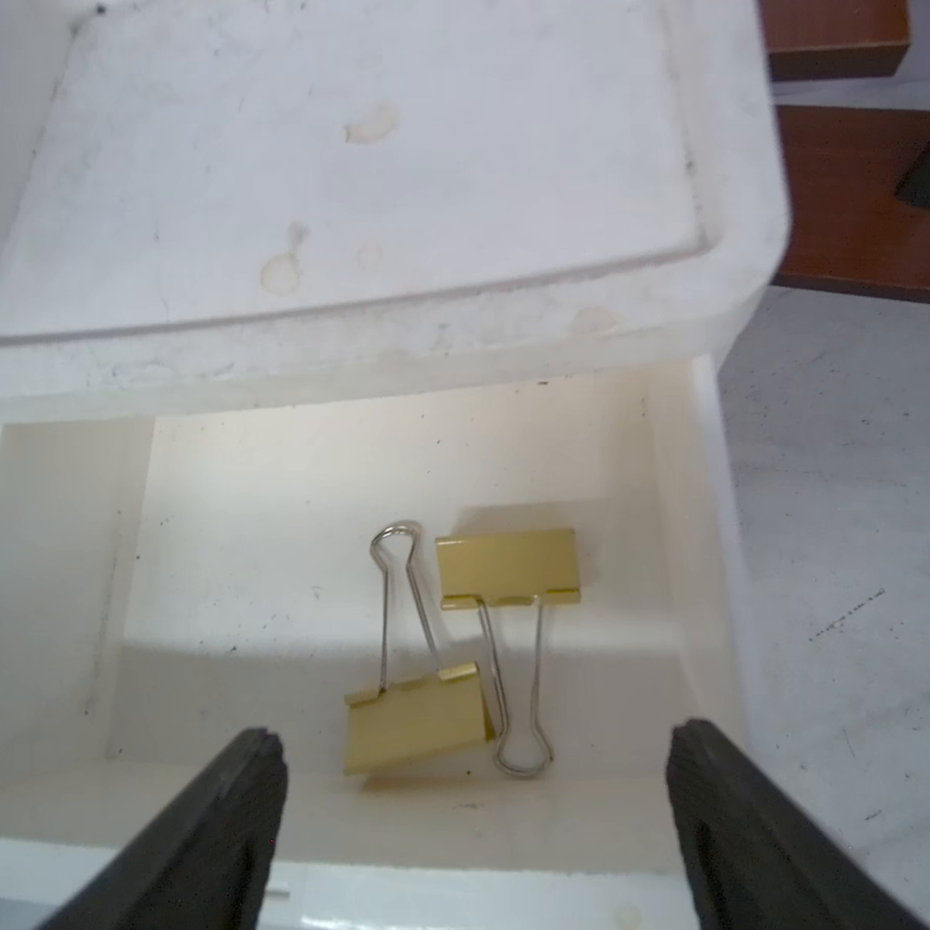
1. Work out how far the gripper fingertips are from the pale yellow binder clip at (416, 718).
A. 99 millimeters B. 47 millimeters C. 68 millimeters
A
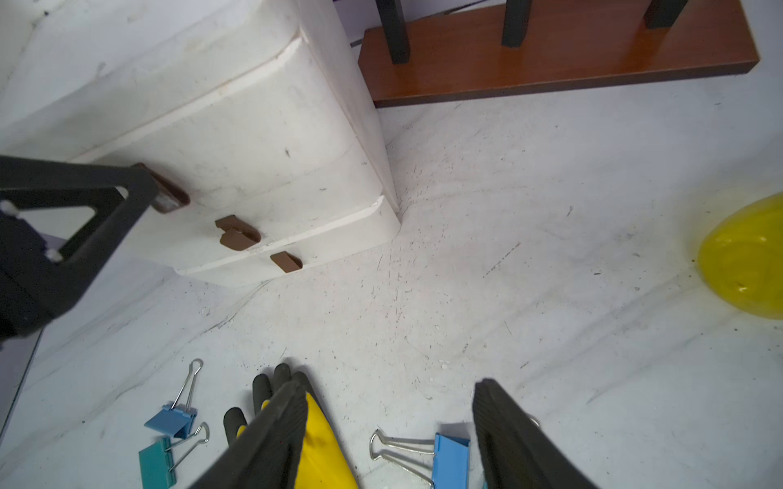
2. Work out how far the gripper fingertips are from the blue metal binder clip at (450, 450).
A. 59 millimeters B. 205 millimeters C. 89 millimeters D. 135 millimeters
B
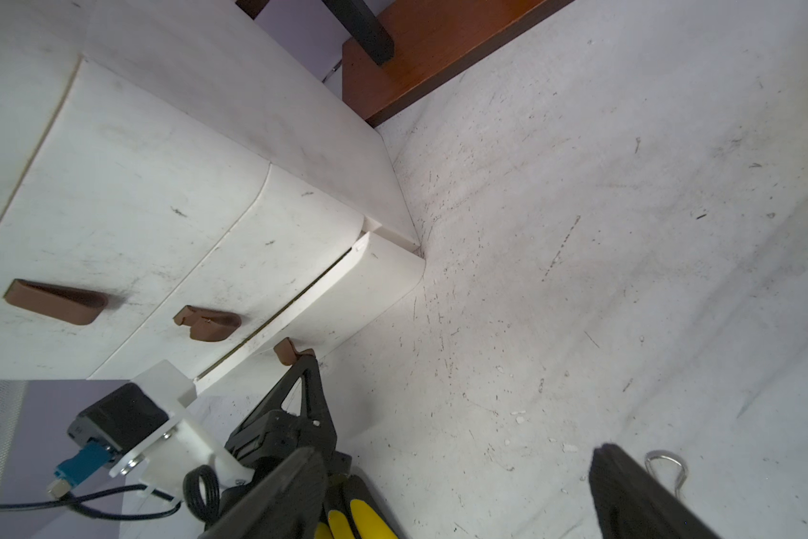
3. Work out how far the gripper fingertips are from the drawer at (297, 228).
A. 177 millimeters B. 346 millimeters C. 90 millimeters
A
